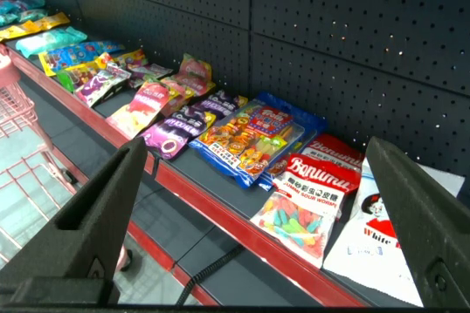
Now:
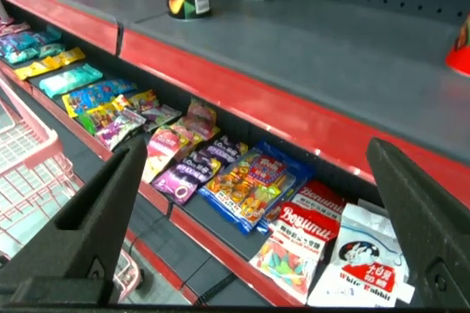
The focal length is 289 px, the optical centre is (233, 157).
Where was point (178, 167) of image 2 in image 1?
[166, 122]
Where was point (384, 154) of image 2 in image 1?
on the gripper
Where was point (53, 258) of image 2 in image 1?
on the gripper
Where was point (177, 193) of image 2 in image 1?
[164, 147]
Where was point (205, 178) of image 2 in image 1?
[198, 132]
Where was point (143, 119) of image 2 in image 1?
[128, 74]
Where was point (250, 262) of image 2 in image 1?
[251, 221]
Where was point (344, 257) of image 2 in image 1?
[369, 210]
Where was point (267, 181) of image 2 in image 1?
[271, 132]
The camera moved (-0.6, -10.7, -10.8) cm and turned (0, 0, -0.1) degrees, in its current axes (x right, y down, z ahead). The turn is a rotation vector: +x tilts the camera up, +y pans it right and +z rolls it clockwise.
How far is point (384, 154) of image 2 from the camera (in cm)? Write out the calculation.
Same point in image 1: it moves with the camera, so can't triangulate
Depth ≈ 11.8 cm
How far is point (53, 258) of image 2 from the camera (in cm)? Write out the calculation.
Same point in image 1: it moves with the camera, so can't triangulate
Depth ≈ 7.1 cm
